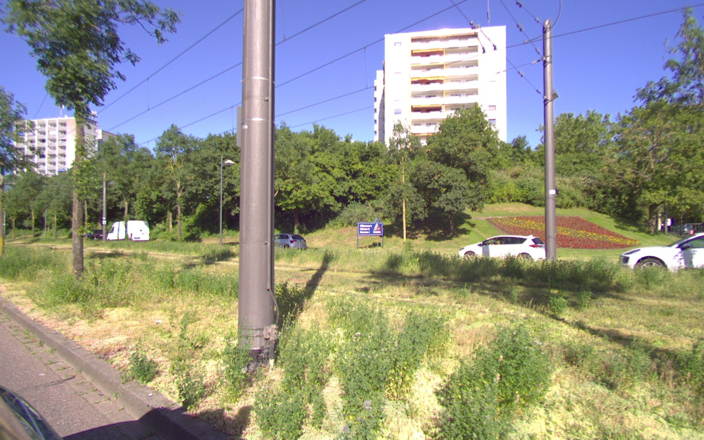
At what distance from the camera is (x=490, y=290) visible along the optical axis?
8.55m

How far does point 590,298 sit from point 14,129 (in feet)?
57.9

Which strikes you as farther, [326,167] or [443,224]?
[326,167]

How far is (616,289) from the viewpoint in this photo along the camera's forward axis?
8610 millimetres

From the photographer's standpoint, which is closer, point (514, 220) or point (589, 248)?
point (589, 248)

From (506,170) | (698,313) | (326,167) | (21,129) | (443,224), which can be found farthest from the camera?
(506,170)

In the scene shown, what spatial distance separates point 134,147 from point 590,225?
4110cm

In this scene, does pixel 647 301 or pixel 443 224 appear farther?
pixel 443 224

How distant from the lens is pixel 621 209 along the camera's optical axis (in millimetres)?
37880

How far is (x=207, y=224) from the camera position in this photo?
53.6 meters

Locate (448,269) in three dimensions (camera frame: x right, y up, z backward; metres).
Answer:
(2.78, -1.40, -11.39)

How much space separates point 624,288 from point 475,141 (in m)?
23.1

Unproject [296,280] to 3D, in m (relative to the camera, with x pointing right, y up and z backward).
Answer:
(-1.52, -1.60, -10.54)

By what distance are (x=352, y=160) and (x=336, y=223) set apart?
21.5 feet

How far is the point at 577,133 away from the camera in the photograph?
193ft

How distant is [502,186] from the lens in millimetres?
39460

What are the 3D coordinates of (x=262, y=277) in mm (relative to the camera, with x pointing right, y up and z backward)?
(-2460, -1538, -10615)

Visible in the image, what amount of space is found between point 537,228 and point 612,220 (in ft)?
29.5

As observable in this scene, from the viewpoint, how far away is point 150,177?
2911 centimetres

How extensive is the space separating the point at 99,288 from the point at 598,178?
5001 centimetres

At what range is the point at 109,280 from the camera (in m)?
7.76

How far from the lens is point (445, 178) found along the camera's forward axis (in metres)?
28.1

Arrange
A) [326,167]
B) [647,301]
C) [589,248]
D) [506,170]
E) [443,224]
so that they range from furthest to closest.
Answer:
[506,170], [326,167], [443,224], [589,248], [647,301]
